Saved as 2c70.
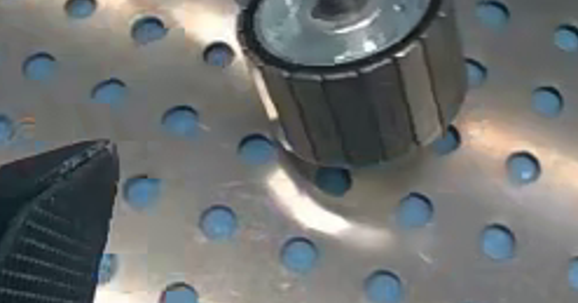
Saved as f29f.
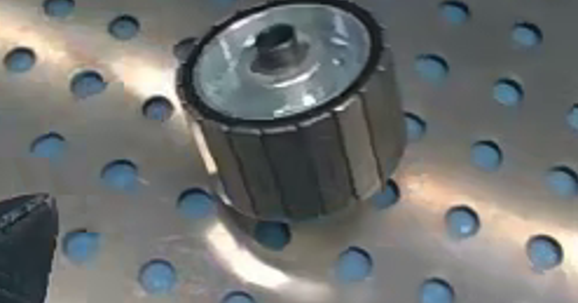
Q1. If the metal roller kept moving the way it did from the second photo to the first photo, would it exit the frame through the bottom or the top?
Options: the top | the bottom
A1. the top

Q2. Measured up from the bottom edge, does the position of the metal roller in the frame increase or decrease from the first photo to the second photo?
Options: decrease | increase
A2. decrease

